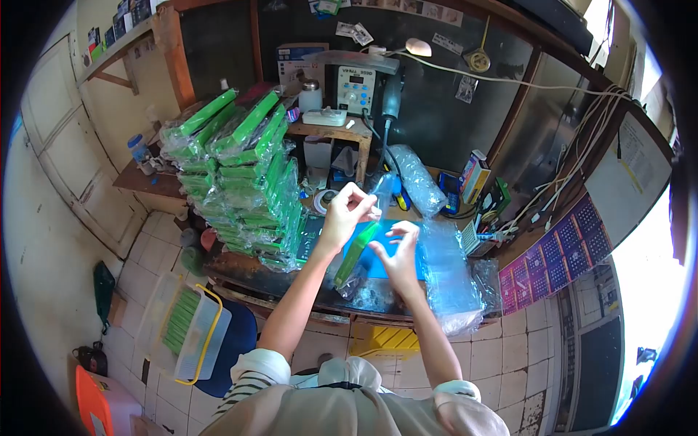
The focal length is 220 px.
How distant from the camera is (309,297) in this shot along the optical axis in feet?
1.103

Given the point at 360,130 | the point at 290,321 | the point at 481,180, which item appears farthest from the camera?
the point at 481,180

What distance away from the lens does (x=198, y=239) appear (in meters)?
1.236

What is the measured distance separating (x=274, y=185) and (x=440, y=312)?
528 mm

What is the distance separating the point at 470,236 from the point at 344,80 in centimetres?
54.8

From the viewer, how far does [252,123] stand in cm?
35.4

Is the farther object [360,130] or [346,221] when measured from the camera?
[360,130]

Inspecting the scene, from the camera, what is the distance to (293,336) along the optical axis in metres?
0.312

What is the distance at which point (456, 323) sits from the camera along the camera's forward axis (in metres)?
0.506

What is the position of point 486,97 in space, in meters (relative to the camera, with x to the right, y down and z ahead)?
(0.493, -0.397, 0.602)

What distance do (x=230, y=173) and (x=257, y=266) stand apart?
0.303 m

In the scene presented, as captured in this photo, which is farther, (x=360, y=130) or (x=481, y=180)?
(x=481, y=180)

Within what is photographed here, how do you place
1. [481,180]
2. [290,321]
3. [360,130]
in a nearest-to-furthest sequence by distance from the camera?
1. [290,321]
2. [360,130]
3. [481,180]

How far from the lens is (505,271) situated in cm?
53.5

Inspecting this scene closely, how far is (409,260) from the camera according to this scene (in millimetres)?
374

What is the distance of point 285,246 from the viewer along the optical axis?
55.6 cm

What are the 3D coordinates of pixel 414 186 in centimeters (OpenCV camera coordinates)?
(20.8, -7.2, 66.1)

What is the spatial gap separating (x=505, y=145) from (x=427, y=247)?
18.51 inches

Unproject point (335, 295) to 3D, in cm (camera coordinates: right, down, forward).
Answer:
(-2.9, 22.1, 54.9)

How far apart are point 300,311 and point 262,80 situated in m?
0.707

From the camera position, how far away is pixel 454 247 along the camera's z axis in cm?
64.8

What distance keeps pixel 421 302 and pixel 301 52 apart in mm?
626
